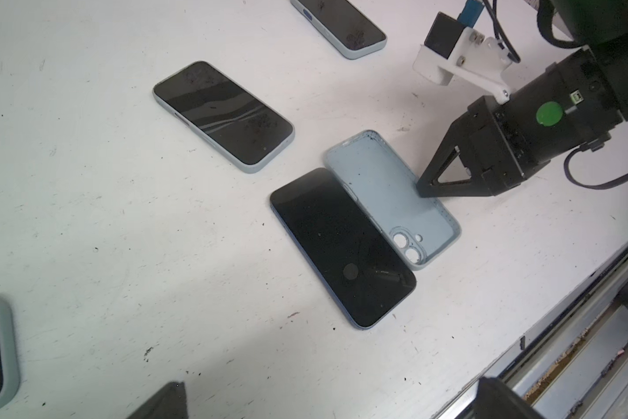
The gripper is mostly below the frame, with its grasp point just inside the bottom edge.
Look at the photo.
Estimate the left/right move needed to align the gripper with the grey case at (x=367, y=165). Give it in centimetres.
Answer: Right: 4.1 centimetres
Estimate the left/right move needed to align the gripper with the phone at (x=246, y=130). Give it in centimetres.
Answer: Left: 8.6 centimetres
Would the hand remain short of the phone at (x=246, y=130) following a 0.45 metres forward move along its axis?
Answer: Nope
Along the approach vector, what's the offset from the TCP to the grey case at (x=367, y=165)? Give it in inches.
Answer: 10.1 inches
